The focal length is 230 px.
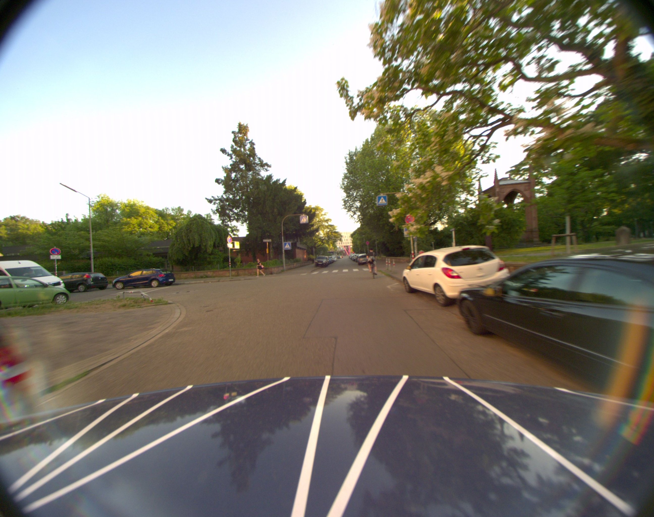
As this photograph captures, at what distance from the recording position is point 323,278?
53.8 feet

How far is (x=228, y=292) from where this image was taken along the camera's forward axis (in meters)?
12.6

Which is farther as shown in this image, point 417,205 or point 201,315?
point 417,205

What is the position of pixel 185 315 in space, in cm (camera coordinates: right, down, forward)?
(-502, 190, 805)

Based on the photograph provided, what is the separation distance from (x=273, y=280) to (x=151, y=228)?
49.6 meters

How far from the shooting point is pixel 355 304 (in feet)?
25.1

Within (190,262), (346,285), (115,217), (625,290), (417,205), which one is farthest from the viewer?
(115,217)

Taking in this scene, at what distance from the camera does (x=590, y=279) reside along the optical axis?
7.37ft

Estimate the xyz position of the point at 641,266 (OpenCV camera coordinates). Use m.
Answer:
(3.06, 0.06, 2.25)

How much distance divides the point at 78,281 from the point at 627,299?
25.9 metres

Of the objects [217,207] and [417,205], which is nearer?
[417,205]

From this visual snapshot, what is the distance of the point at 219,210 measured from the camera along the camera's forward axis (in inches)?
1121

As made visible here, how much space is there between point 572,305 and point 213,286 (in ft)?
55.7

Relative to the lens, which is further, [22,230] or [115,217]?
[22,230]

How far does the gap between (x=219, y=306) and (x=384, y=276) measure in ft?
35.1

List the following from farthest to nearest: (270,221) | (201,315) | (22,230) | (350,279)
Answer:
(22,230)
(270,221)
(350,279)
(201,315)

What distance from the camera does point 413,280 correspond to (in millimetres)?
7648

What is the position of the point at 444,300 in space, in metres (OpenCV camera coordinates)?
(2.92, 0.98, 5.78)

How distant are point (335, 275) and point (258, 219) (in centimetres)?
1256

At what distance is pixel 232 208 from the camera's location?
101ft

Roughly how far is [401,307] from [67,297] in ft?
52.6

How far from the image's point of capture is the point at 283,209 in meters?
27.9

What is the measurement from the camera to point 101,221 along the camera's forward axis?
54.9 meters
